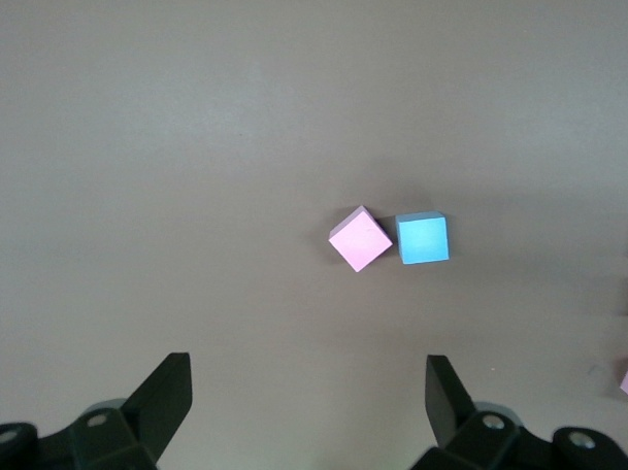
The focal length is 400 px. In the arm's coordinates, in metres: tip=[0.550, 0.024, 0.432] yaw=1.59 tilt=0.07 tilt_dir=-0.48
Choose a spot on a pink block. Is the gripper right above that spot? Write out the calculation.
Pink block: at (358, 238)
Spot straight below the gripper: (335, 228)
Gap right in the picture ≈ 0.031 m
Gap up in the picture ≈ -0.011 m
Picture right, in the arm's axes = (cos(yaw), sin(yaw)) = (cos(1.59), sin(1.59)) = (-0.019, 1.000)
Picture up, in the arm's axes = (-sin(yaw), cos(yaw)) = (-1.000, -0.019)
Move = gap right × picture right + gap up × picture up = 0.031 × (-0.019, 1.000) + (-0.011) × (-1.000, -0.019) = (0.010, 0.031) m
New position = tip + move = (0.550, 0.024) + (0.010, 0.031) = (0.560, 0.055) m
Length of the move = √(0.010² + 0.031²) = 0.033 m
Lined up (within 0.02 m)? 0.033 ≥ 0.02, so no
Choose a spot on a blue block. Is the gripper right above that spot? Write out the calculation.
Blue block: at (420, 230)
Spot straight below the gripper: (335, 228)
Gap right in the picture ≈ 0.114 m
Gap up in the picture ≈ 0.000 m
Picture right, in the arm's axes = (cos(yaw), sin(yaw)) = (cos(1.59), sin(1.59)) = (-0.019, 1.000)
Picture up, in the arm's axes = (-sin(yaw), cos(yaw)) = (-1.000, -0.019)
Move = gap right × picture right + gap up × picture up = 0.114 × (-0.019, 1.000) + 0.000 × (-1.000, -0.019) = (-0.002, 0.114) m
New position = tip + move = (0.550, 0.024) + (-0.002, 0.114) = (0.548, 0.138) m
Length of the move = √((-0.002)² + 0.114²) = 0.114 m
Lined up (within 0.02 m)? 0.114 ≥ 0.02, so no
